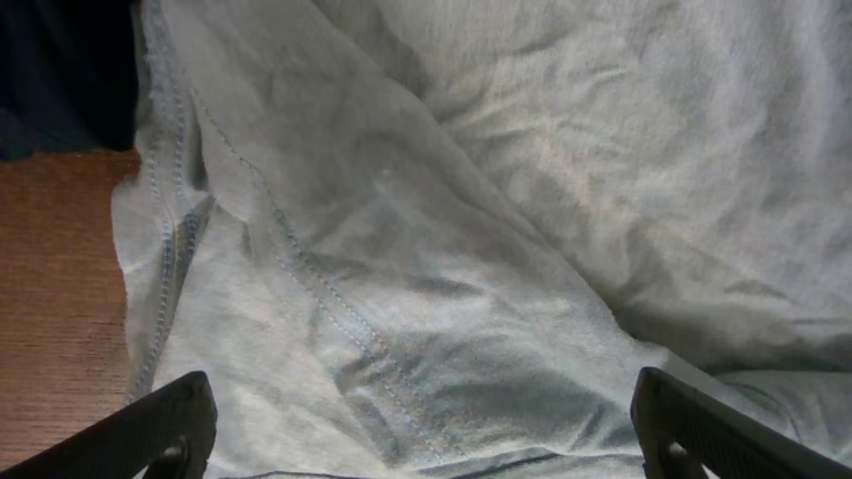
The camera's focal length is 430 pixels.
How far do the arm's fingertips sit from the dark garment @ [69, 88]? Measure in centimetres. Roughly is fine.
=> approximately 11 cm
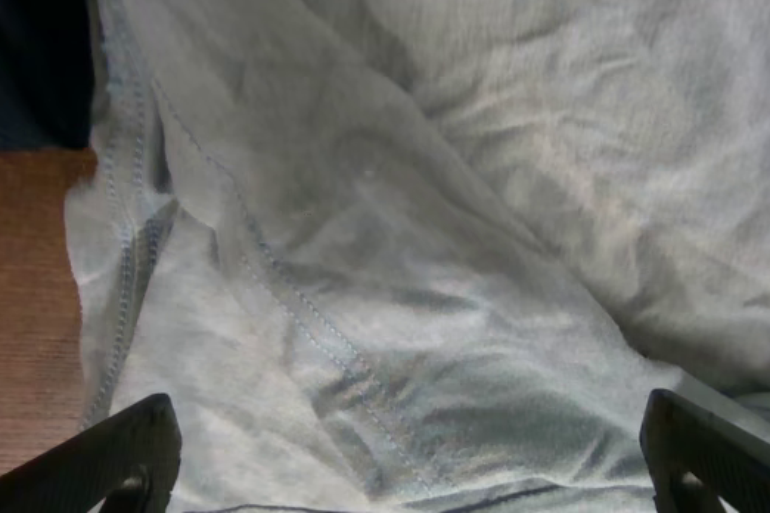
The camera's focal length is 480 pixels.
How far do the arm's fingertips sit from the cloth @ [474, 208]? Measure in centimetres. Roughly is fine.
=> approximately 6 cm
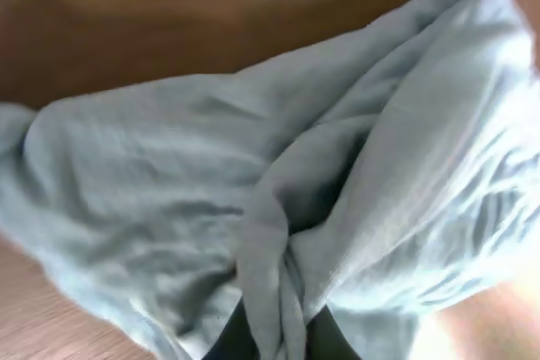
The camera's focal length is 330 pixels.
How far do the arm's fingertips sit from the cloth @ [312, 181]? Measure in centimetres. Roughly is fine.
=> approximately 5 cm
